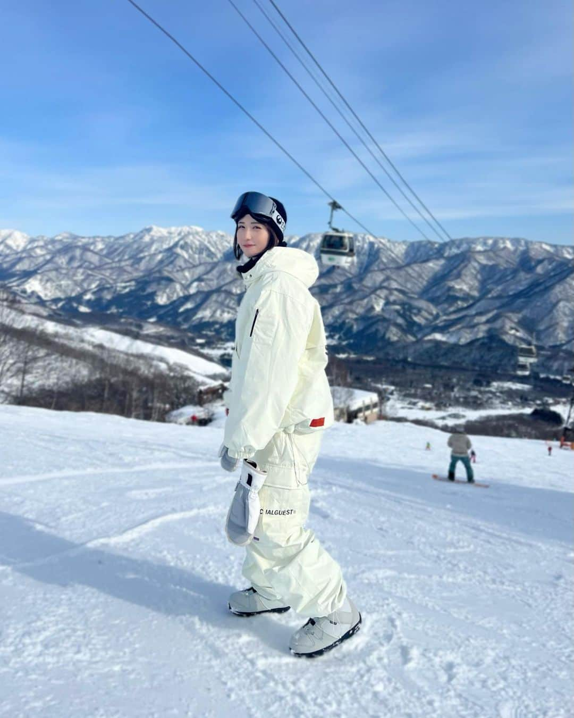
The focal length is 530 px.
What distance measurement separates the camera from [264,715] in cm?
186

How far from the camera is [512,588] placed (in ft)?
11.2

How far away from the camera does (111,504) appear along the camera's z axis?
4.36 meters

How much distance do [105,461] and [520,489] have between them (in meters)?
7.83

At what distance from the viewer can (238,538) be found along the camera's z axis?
2223 mm

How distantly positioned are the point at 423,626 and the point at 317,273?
73.8 inches

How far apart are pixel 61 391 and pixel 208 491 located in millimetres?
57637

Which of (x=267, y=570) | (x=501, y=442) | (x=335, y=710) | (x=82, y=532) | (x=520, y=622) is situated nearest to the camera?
(x=335, y=710)

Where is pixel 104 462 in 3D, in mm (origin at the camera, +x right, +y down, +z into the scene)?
(-2341, 1326, 6742)

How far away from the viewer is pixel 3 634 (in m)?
2.17

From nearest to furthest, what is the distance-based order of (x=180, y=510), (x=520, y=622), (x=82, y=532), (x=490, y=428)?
(x=520, y=622) → (x=82, y=532) → (x=180, y=510) → (x=490, y=428)

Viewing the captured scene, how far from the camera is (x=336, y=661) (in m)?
2.28

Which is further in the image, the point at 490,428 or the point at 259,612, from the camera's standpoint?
the point at 490,428

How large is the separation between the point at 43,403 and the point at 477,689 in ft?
178

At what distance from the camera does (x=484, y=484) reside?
10664 millimetres

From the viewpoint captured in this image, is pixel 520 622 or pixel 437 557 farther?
pixel 437 557

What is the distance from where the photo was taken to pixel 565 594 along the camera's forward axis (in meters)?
3.40

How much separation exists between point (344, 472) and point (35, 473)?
17.5ft

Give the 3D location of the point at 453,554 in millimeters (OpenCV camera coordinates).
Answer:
(1302, 1531, 4109)

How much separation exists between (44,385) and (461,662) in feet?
192

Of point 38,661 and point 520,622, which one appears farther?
point 520,622

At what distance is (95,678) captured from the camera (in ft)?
6.40

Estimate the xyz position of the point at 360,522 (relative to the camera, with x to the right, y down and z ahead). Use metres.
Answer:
(0.68, 1.51, 4.87)
